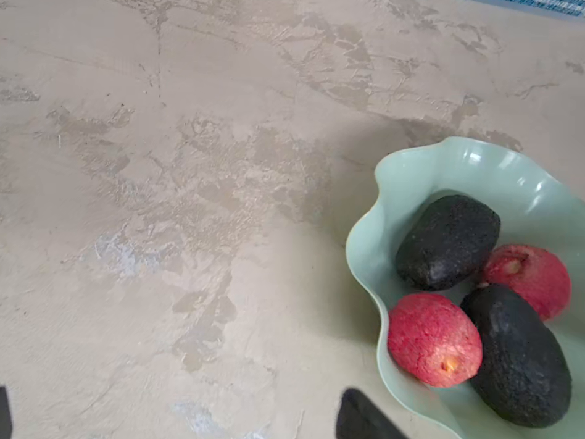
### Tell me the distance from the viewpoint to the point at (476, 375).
35.9cm

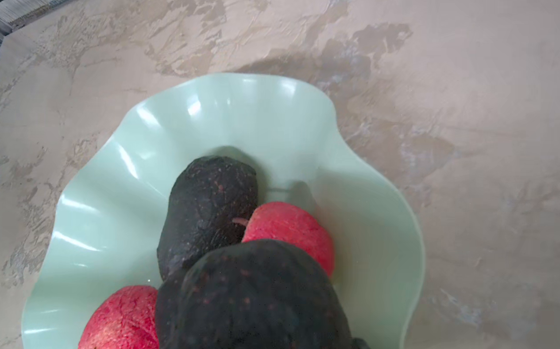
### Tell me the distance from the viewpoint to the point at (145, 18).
34.8cm

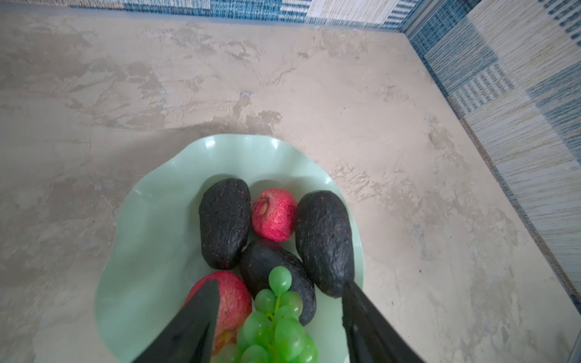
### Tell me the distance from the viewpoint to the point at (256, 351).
12.1cm

